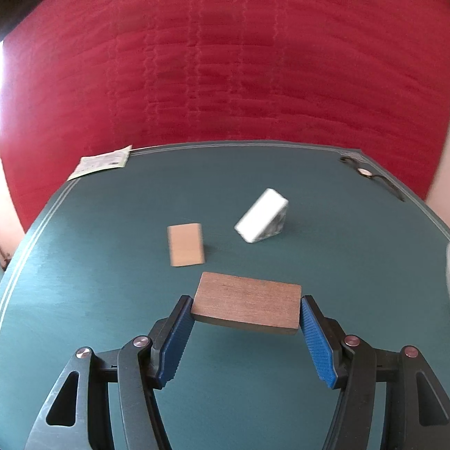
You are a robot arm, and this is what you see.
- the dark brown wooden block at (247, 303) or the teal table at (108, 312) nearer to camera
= dark brown wooden block
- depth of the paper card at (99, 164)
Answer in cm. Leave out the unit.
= 35.7
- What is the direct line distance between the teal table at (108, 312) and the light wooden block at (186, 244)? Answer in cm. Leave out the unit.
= 9.8
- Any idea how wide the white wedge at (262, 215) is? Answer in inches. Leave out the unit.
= 1.7
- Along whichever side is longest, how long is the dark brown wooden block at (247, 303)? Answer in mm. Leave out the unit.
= 59
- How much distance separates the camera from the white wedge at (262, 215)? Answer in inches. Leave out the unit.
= 8.9
